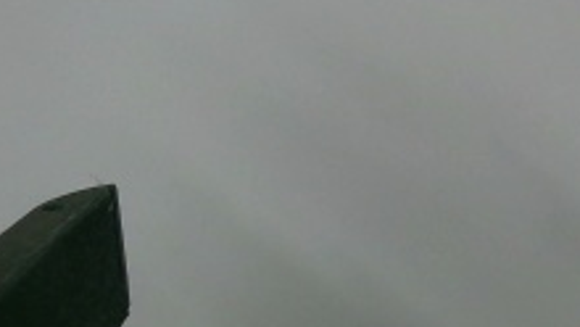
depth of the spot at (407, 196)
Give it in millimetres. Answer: about 148mm
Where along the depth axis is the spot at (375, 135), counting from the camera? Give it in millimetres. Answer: about 155mm
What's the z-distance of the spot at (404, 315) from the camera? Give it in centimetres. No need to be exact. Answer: about 13cm
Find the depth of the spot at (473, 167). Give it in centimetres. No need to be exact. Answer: about 16cm
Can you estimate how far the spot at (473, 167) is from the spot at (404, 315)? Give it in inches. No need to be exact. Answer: about 2in
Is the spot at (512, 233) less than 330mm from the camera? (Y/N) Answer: Y
